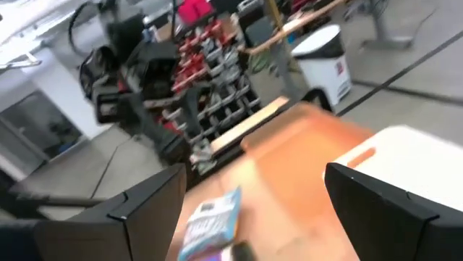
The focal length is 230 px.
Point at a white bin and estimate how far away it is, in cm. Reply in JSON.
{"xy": [319, 55], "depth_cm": 193.6}
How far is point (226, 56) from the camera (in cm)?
216.4
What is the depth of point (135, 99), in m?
0.323
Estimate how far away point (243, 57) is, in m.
2.282
